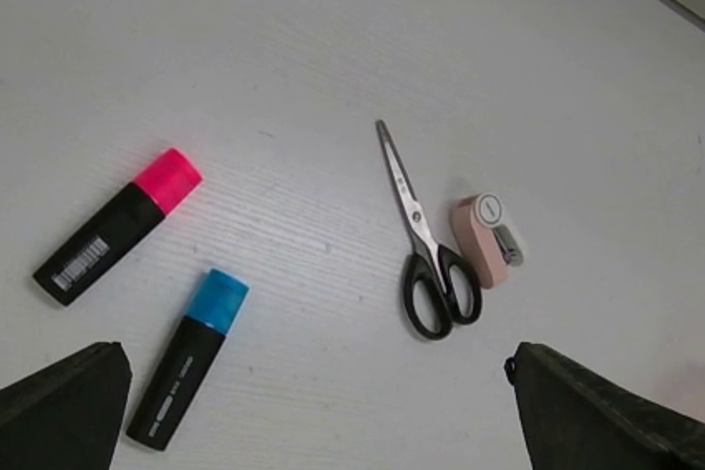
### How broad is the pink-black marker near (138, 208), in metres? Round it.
0.03 metres.

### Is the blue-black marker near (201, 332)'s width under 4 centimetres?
Yes.

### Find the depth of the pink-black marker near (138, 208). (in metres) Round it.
0.35 metres.

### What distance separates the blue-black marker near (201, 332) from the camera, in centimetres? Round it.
36 centimetres.

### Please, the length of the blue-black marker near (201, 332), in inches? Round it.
4 inches.

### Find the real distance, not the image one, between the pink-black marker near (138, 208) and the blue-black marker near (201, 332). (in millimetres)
76 millimetres.

